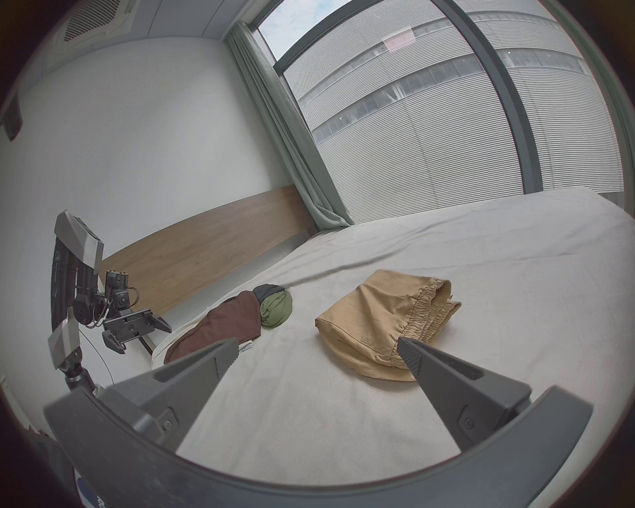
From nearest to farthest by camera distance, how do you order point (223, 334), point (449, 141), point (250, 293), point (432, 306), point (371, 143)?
point (432, 306)
point (223, 334)
point (250, 293)
point (449, 141)
point (371, 143)

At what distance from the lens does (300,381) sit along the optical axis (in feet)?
0.880

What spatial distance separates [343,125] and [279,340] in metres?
1.358

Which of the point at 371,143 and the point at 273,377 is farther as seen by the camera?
the point at 371,143

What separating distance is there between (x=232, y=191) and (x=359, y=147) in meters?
0.927

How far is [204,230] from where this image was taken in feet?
2.866

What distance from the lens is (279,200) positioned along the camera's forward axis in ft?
4.177

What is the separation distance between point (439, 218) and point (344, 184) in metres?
0.756

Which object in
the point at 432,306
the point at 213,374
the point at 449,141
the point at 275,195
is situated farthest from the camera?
the point at 275,195

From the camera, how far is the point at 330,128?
1.116m

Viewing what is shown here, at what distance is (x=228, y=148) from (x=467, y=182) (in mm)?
1610

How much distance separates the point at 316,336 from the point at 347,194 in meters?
1.135

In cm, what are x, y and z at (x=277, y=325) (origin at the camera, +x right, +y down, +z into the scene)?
(-11.2, 20.4, 46.9)

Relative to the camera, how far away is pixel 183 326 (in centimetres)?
64.2

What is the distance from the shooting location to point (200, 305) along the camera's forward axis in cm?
81.9

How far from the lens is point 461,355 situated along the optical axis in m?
0.182

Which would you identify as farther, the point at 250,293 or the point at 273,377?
the point at 250,293

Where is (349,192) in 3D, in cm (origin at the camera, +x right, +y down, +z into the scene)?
(24.9, -47.6, 125.2)

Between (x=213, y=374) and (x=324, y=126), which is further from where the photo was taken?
(x=324, y=126)

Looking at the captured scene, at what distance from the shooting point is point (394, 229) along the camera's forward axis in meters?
0.822

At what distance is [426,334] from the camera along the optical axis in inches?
8.44

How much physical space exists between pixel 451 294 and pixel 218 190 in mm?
1245

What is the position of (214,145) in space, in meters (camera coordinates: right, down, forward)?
(-0.722, -0.771, 0.966)
